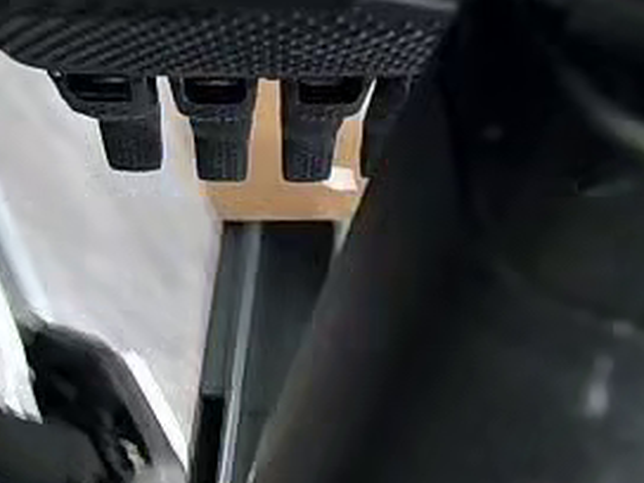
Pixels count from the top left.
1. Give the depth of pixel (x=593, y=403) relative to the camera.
58mm
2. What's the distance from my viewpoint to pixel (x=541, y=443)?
62mm
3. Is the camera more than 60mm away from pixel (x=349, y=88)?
Yep
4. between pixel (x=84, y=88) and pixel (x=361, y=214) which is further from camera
Pixel (x=84, y=88)
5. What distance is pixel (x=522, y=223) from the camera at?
54mm
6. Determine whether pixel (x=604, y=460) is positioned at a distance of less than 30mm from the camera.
Nope
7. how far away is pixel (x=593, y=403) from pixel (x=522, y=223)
16mm
